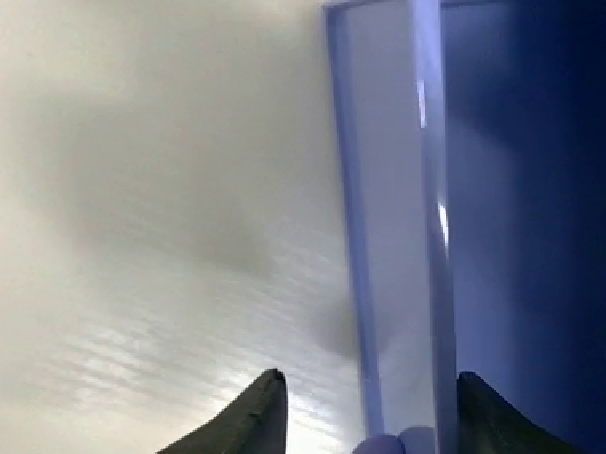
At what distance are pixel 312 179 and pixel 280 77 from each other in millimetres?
27

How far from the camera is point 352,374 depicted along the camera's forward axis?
188 mm

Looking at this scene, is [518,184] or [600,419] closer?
[518,184]

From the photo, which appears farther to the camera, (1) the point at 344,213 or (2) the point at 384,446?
(1) the point at 344,213

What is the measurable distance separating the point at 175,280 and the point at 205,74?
53 mm

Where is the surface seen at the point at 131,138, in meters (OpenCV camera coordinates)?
(-0.041, -0.021, 0.161)

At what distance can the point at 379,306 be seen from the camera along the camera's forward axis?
0.168m

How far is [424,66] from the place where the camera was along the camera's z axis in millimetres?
89

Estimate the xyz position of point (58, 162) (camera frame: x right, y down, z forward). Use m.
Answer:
(-0.058, -0.015, 0.160)

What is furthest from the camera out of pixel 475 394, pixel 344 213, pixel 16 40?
pixel 344 213

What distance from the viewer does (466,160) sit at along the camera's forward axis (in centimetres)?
16.8

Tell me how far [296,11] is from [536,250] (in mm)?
92

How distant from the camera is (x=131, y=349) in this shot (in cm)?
17.6

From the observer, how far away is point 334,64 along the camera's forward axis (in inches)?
6.36

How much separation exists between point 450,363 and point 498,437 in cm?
1.6

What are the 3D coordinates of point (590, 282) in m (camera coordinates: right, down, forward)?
(0.088, 0.016, 0.182)

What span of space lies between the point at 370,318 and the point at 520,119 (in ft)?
0.225

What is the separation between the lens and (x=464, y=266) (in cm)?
17.6

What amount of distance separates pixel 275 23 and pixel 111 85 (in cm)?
4.1

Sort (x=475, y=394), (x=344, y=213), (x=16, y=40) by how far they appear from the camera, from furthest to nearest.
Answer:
(x=344, y=213) → (x=16, y=40) → (x=475, y=394)

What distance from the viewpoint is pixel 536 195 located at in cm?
17.4

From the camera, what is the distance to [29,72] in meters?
0.154

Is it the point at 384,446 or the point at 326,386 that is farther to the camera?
the point at 326,386
